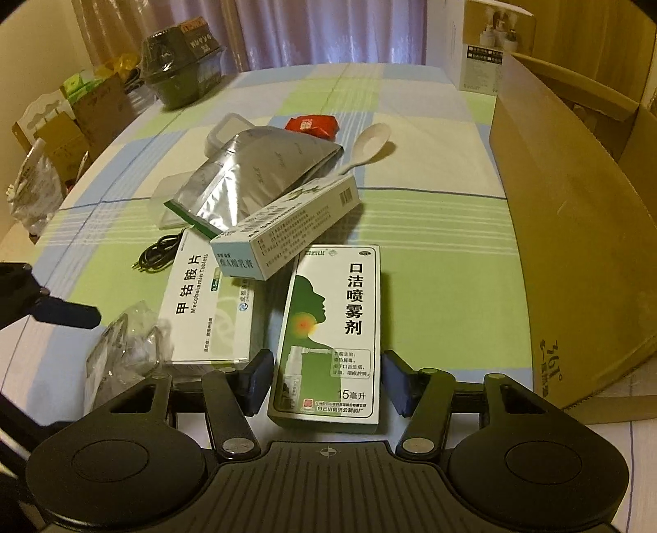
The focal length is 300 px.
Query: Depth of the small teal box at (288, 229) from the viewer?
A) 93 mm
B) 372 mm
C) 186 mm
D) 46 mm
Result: C)
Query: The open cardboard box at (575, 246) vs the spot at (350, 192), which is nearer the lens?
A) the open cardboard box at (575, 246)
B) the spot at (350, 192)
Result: A)
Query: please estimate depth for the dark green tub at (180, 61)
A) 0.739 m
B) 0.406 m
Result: B)
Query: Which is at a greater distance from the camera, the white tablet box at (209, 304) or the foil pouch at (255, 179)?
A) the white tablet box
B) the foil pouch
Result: B)
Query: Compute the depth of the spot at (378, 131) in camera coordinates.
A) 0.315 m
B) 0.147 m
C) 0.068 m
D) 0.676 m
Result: A)
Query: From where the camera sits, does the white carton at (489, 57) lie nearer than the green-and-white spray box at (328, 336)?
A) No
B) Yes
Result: A)
